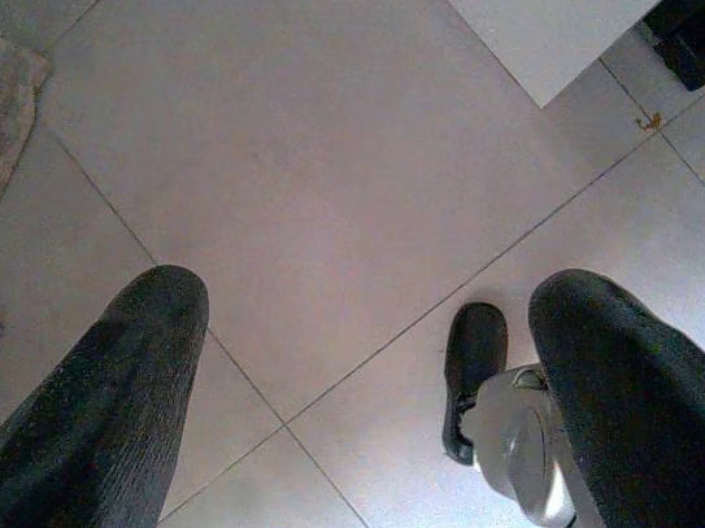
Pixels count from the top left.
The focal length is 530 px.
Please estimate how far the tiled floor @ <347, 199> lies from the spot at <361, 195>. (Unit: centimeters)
1.7 cm
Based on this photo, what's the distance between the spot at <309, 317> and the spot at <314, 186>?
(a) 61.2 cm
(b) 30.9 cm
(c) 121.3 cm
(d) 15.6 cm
(d) 15.6 cm
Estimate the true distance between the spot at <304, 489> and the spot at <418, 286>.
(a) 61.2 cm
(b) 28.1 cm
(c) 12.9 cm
(b) 28.1 cm
